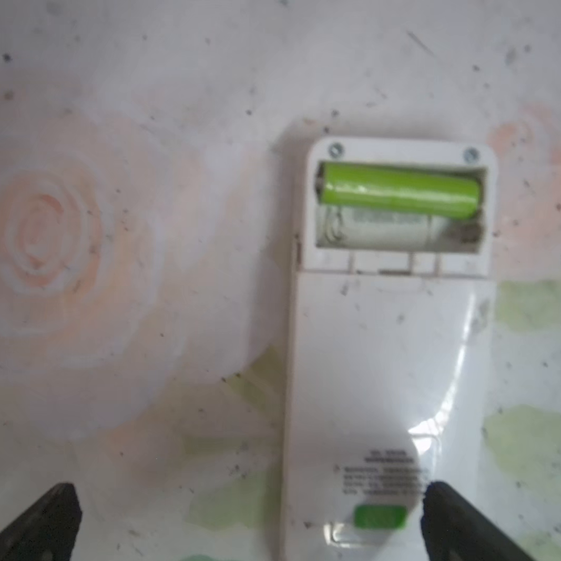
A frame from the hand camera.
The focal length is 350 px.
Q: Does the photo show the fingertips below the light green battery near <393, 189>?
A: yes
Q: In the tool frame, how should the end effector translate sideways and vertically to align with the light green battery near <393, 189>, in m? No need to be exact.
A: 0.04 m to the right, 0.07 m up
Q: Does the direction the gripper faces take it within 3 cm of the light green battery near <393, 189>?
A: no
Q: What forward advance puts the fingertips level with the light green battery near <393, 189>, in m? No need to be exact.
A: 0.04 m
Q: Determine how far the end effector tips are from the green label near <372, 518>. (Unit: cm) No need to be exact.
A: 4 cm
